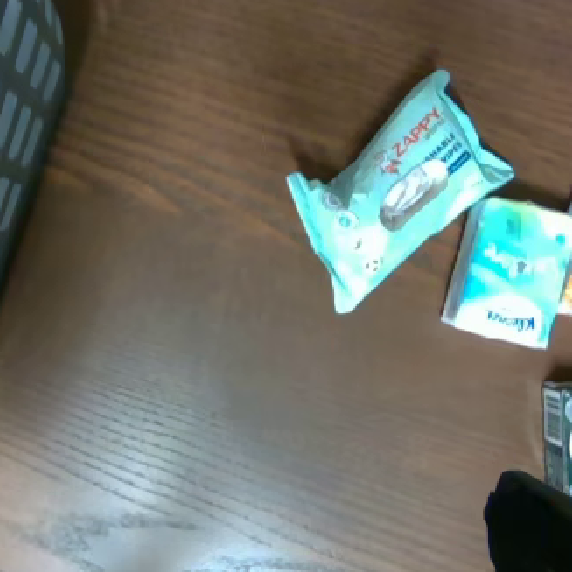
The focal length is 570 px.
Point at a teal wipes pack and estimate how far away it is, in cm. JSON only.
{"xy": [424, 172], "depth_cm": 29.6}
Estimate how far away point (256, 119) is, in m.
0.34
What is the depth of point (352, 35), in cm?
33.3
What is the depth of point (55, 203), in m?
0.35
